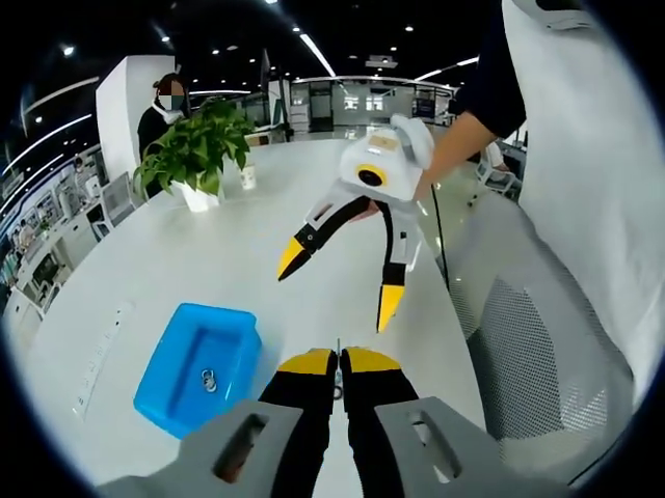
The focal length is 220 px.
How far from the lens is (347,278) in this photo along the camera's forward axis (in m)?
0.349

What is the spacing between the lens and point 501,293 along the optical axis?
0.814 ft

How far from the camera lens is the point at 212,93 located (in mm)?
3524

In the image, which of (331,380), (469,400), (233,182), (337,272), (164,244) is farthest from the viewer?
(233,182)

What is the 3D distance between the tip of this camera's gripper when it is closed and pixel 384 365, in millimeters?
35

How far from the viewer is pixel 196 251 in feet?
1.388

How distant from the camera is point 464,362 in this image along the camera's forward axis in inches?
8.38

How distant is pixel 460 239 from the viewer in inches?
13.71

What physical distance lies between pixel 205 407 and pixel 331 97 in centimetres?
630.4

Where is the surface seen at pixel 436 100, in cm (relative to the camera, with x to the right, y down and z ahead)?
(276.6, -416.1, 458.2)

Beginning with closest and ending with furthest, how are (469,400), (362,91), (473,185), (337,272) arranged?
(469,400), (337,272), (473,185), (362,91)

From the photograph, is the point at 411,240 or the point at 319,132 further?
the point at 319,132

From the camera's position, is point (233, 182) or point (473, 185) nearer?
point (233, 182)

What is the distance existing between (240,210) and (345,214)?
45.0 cm

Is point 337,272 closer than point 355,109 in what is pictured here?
Yes

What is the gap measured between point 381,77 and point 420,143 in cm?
626.4

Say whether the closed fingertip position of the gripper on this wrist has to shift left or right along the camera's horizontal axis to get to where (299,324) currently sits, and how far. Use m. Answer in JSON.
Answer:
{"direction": "left", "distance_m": 0.053}

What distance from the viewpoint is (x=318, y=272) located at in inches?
14.31

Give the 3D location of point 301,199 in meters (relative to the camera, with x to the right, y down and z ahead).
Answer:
(-0.100, -0.143, 0.609)

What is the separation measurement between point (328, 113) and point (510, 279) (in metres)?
6.160

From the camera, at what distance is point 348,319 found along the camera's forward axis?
0.285 meters

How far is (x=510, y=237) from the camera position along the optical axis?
0.819 feet

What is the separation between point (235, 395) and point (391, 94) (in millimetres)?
6443

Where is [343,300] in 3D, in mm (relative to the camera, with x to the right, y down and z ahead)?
(9, 73, 313)

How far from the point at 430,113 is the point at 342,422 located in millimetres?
6695

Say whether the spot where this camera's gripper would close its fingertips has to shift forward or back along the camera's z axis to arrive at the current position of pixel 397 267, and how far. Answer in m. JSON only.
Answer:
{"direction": "forward", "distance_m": 0.088}

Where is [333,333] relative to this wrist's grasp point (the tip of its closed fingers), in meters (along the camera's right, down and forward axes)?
(-0.009, 0.048, 0.151)
